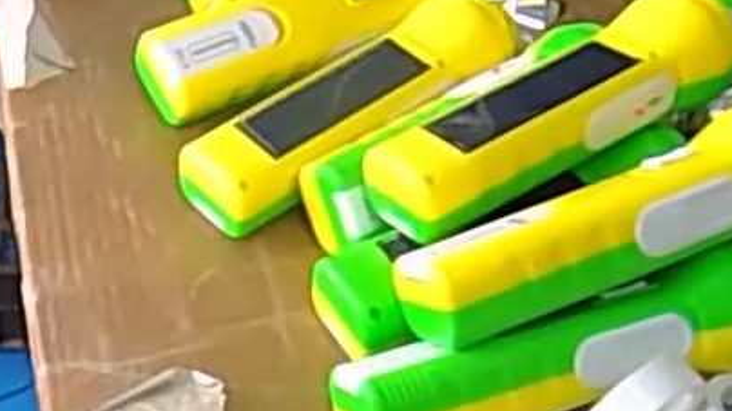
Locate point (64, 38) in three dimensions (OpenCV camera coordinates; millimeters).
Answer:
(-141, -78, 577)

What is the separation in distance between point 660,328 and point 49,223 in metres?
0.242

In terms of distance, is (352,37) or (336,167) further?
(352,37)

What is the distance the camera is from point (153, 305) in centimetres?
47.7

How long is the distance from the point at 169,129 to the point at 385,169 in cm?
12.7

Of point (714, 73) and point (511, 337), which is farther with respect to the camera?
point (714, 73)

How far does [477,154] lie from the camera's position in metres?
0.448

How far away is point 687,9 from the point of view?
479 mm

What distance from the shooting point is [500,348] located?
421mm

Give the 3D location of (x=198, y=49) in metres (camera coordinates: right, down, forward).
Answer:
(-0.072, -0.067, 0.533)

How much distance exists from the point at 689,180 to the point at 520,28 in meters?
0.147

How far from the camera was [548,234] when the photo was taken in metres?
0.420

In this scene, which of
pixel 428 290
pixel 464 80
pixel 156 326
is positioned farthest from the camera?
pixel 464 80

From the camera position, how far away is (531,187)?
472 millimetres

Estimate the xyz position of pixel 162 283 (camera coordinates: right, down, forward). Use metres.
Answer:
(-0.080, 0.031, 0.485)

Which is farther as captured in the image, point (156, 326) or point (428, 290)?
point (156, 326)

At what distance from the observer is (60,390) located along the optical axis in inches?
17.61

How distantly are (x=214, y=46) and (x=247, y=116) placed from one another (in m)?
0.041

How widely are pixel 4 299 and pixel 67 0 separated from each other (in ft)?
2.503

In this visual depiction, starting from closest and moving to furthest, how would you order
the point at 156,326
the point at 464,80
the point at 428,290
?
1. the point at 428,290
2. the point at 156,326
3. the point at 464,80

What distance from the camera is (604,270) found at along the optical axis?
1.408 ft

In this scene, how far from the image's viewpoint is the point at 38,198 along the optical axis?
0.511 metres

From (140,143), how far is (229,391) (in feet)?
0.447
